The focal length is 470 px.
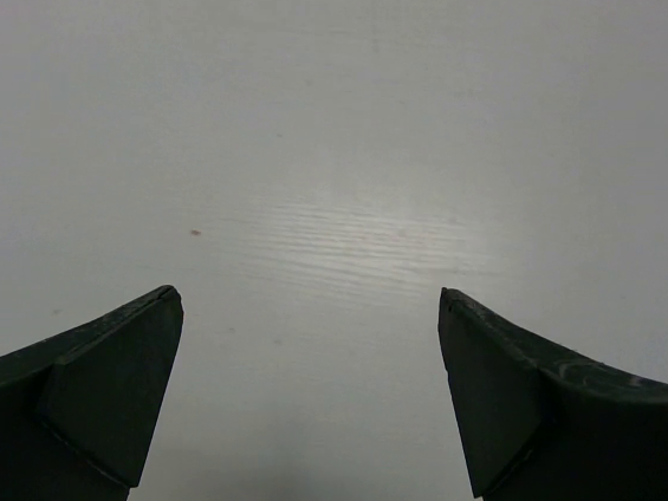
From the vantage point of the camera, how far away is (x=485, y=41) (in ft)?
1.273

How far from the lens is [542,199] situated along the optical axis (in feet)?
1.184

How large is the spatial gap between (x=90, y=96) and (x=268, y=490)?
34.2cm

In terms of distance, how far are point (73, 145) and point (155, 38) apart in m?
0.115

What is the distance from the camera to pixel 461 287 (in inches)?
13.69

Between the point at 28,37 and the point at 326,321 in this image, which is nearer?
the point at 326,321

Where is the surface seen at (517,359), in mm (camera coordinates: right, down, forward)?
(35, 21, 88)

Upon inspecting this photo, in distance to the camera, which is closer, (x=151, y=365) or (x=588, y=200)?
(x=151, y=365)

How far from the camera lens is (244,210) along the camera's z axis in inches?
14.18

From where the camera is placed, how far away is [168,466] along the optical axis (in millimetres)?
324

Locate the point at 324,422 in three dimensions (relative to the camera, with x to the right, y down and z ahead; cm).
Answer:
(-0.7, 12.2, 32.9)

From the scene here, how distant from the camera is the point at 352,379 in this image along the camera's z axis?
335 mm

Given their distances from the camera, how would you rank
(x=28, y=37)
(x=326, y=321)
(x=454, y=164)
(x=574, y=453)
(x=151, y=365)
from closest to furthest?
1. (x=574, y=453)
2. (x=151, y=365)
3. (x=326, y=321)
4. (x=454, y=164)
5. (x=28, y=37)

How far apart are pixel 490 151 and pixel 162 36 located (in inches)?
11.49

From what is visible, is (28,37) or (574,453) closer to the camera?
(574,453)

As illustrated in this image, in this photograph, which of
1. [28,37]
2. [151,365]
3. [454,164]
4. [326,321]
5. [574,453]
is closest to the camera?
[574,453]

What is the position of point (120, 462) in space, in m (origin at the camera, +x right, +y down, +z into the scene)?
(-0.050, 0.049, 0.106)

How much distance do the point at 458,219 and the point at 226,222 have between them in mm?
179

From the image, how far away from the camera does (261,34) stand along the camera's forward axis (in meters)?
0.391

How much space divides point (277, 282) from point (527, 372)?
277mm

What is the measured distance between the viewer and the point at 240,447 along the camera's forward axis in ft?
1.071

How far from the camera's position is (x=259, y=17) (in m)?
0.394

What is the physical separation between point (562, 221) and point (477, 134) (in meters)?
0.094
